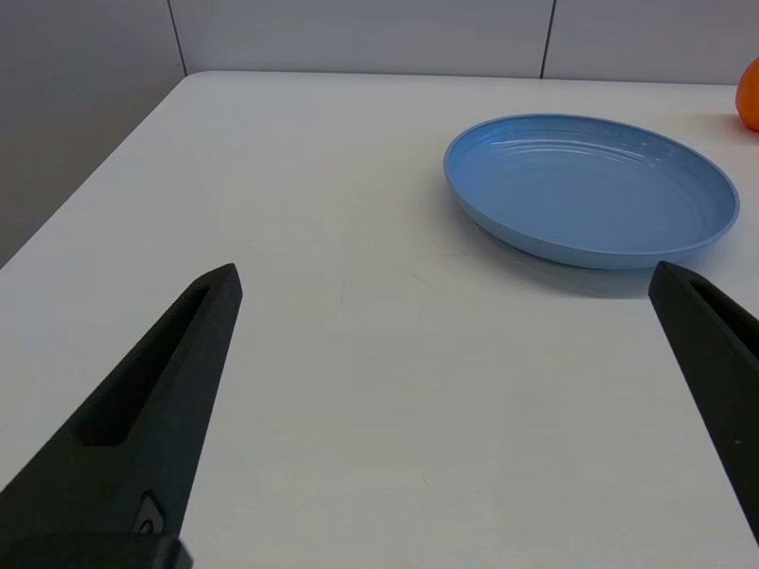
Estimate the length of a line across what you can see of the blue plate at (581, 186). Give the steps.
True span: about 19.2 cm
Edge pixels: (445, 171), (737, 214)
Apparent span = sqrt((737 - 445)^2 + (214 - 171)^2) = 295 px
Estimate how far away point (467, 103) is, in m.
0.54
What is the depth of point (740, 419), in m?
0.09
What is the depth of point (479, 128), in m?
0.42
